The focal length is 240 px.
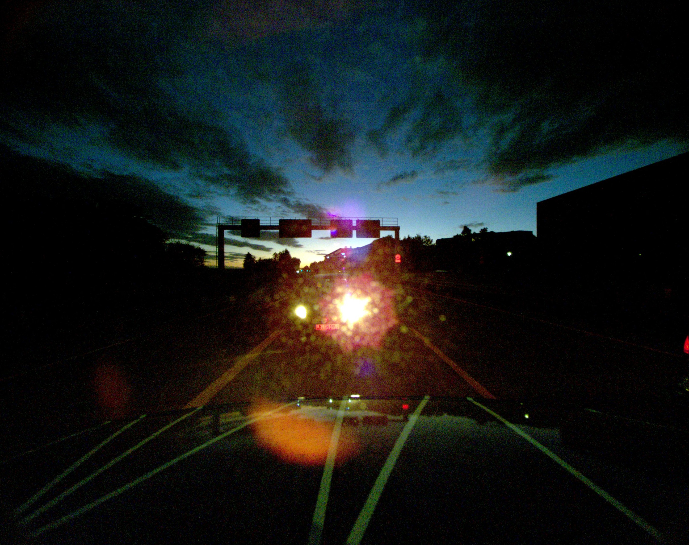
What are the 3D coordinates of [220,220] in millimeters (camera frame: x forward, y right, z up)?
(28734, -14890, 6511)

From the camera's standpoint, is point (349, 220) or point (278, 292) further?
point (349, 220)

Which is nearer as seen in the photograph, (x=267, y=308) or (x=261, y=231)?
(x=267, y=308)

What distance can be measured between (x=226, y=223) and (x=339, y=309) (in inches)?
1113

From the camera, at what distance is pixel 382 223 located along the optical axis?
29.5 metres

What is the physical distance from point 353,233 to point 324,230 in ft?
12.1

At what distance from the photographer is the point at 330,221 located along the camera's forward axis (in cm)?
2928

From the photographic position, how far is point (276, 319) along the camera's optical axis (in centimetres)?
886

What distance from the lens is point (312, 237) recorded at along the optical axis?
98.7 feet

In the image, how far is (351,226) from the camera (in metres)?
29.4

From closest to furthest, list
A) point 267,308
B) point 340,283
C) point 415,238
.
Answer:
point 340,283, point 267,308, point 415,238

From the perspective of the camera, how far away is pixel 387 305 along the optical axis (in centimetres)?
1139

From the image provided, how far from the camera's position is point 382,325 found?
7.28m

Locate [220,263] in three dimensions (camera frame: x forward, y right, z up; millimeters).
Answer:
(28746, -14882, 1435)

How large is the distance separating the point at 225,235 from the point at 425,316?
28.0m

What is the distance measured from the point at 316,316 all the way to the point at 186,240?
26776 mm

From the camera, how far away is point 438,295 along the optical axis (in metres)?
14.2

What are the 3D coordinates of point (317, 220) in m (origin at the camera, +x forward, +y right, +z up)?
(29.18, -3.43, 6.56)

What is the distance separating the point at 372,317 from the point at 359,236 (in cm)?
2268

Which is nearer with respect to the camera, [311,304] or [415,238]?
[311,304]

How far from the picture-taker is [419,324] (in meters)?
7.23

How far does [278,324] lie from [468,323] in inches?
233

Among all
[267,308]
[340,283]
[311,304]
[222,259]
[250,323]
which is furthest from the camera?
[222,259]
